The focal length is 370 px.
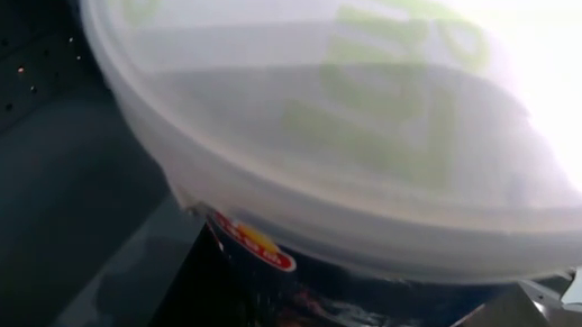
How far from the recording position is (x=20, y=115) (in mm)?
334

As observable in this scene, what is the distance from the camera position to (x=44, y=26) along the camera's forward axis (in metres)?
0.326

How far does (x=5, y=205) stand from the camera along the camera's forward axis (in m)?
0.284

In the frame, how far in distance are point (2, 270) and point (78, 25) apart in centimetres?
22.1

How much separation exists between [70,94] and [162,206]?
0.514 ft

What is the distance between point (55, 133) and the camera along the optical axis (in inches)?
13.00

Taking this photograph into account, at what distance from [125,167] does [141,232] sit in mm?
64

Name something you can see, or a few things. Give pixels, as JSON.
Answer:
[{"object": "lid", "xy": [391, 120]}]

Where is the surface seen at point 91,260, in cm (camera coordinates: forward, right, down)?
(26.5, -14.1, 6.9)

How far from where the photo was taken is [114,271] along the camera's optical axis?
0.262 m

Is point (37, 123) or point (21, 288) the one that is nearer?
point (21, 288)

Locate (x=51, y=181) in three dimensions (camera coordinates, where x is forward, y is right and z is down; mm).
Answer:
(301, -190, 14)

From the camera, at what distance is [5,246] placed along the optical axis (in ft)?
0.868

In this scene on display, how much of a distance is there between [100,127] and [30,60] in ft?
0.250

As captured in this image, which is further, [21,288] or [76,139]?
[76,139]

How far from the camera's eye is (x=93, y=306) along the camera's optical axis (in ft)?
0.807

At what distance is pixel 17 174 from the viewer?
0.301m
